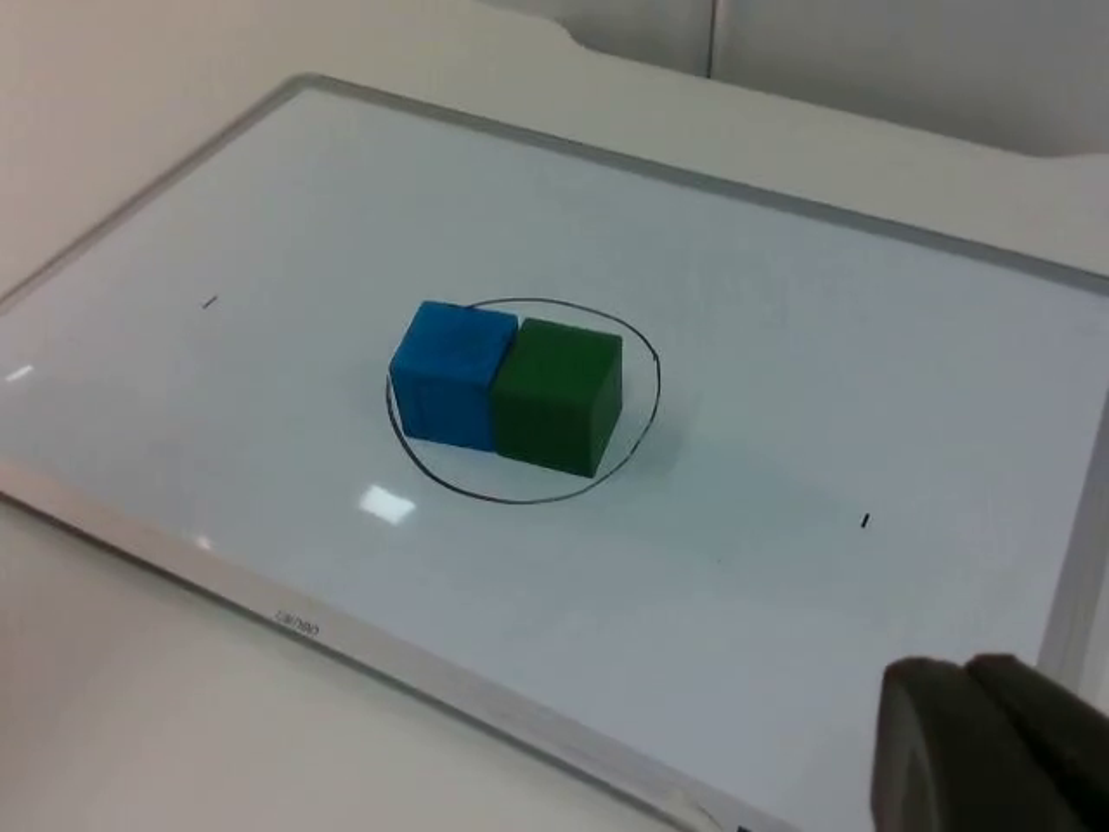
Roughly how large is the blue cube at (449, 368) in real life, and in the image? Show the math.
Physical size: about 6.5 cm
Edge pixels: (436, 441), (461, 308)
Apparent size = sqrt((461 - 436)^2 + (441 - 308)^2) = 135 px
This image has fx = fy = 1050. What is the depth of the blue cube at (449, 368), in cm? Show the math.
Distance from the camera = focal length * physical size / apparent size = 1050 * 6.5 / 135 = 50.6 cm
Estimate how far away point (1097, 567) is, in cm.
46.2
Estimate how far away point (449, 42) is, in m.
0.806
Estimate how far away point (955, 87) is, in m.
0.713
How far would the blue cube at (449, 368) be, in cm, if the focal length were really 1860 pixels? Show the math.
Distance from the camera = focal length * physical size / apparent size = 1860 * 6.5 / 135 = 89.6 cm
